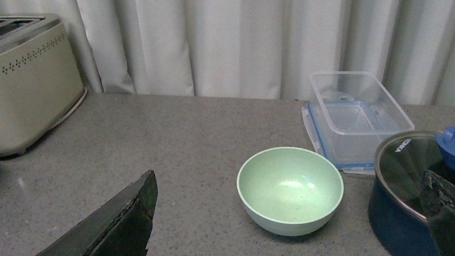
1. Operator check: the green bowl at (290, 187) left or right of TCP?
right
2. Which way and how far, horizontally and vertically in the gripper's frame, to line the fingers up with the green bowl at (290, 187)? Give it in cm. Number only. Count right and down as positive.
(4.1, 26.0)
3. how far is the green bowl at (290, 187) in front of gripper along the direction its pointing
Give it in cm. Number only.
26.4
